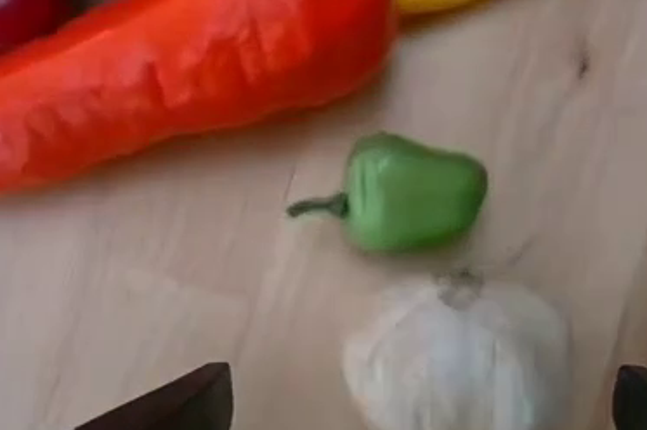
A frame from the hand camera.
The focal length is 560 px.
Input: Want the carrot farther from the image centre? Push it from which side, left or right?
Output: right
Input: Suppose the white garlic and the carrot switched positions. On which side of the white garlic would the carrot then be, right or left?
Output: right
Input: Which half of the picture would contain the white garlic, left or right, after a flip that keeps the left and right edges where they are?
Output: right
